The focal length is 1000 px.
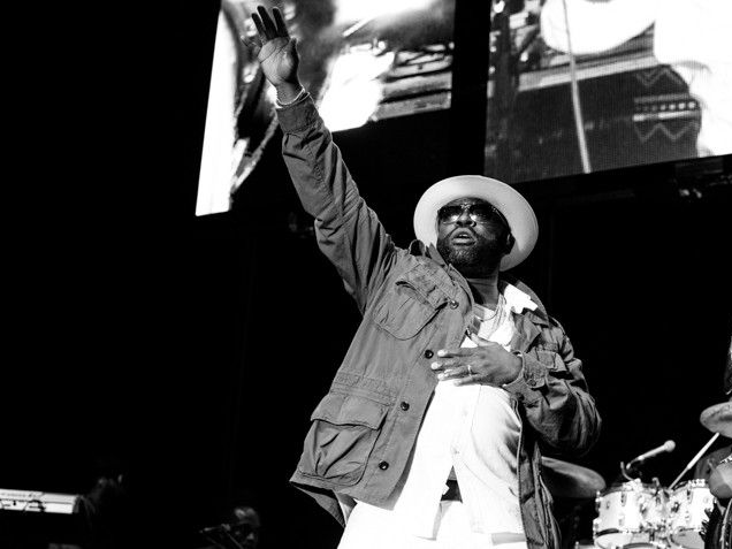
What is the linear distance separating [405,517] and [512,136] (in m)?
3.60

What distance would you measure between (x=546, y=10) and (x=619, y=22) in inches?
17.4

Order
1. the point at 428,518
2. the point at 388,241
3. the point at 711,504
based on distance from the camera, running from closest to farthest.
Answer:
the point at 428,518, the point at 388,241, the point at 711,504

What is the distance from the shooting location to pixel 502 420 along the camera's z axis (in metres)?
2.50

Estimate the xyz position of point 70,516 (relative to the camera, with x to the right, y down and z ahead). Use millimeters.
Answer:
(-1819, 1489, 6136)

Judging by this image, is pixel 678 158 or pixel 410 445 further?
pixel 678 158

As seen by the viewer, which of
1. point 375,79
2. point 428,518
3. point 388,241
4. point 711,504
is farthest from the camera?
point 375,79

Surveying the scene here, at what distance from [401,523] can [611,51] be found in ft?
12.3

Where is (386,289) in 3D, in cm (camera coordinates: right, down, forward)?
(5, 4, 271)

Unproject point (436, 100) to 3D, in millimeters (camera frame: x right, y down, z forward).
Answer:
(416, -1022, 5860)

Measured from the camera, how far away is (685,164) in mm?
5126

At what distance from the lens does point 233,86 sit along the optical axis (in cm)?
661

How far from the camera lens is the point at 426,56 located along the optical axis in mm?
5942

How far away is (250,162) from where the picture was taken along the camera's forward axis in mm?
6445

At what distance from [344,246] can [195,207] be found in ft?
14.9

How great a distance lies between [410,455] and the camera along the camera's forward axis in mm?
2393

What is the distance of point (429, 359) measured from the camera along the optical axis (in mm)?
2496

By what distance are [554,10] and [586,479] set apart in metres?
2.58

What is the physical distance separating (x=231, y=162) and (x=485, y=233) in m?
3.77

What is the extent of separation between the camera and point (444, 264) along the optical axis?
2.82 m

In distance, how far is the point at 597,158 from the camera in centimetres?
532

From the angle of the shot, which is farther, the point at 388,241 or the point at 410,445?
the point at 388,241

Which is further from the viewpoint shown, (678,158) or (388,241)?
(678,158)
